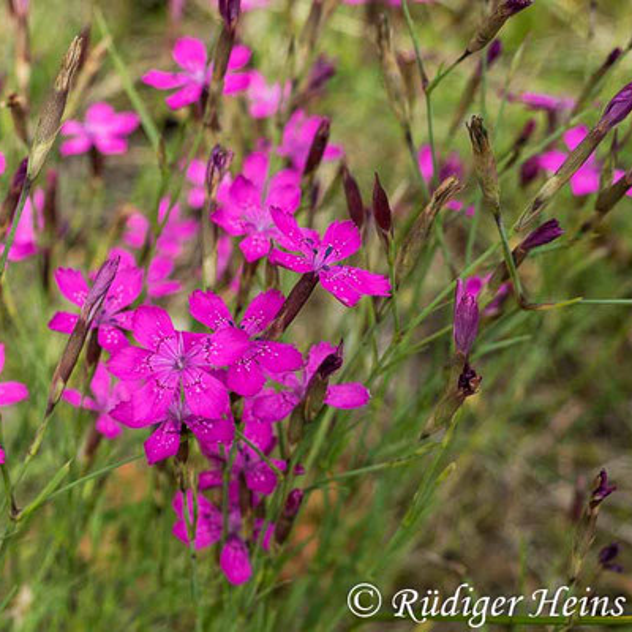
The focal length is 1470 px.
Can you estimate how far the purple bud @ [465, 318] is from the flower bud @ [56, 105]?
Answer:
approximately 5.4 cm
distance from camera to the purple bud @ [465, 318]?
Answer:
approximately 17.1 cm
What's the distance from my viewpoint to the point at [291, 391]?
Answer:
approximately 18.5 cm
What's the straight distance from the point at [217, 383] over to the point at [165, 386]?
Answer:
approximately 0.6 cm
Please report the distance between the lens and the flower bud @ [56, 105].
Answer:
approximately 17.4 cm
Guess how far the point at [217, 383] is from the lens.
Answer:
approximately 16.8 cm
